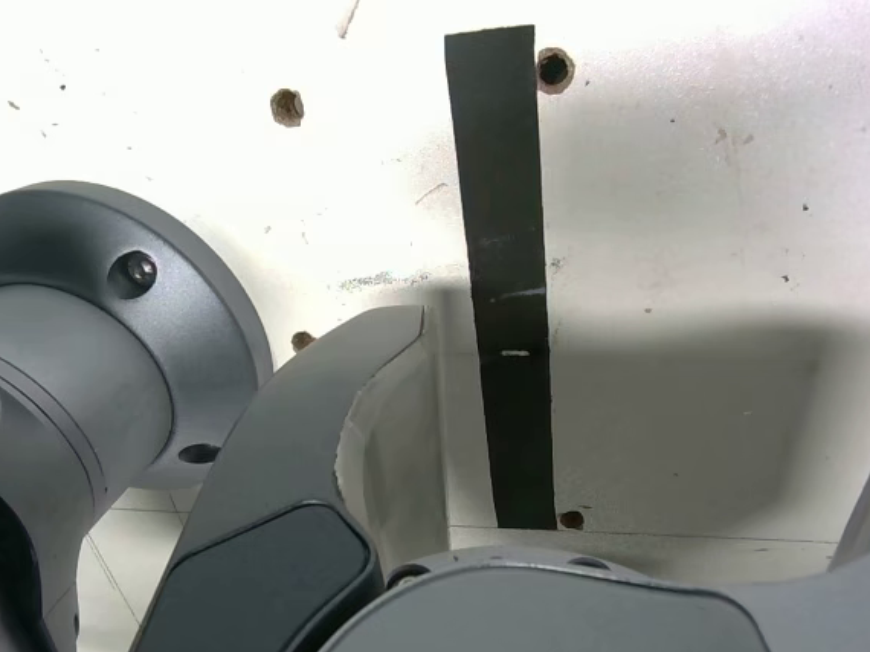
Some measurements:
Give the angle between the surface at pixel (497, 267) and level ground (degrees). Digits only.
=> 0
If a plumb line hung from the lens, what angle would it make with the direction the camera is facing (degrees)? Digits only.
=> 28
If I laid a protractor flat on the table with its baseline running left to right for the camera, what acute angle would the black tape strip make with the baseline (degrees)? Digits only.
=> 82
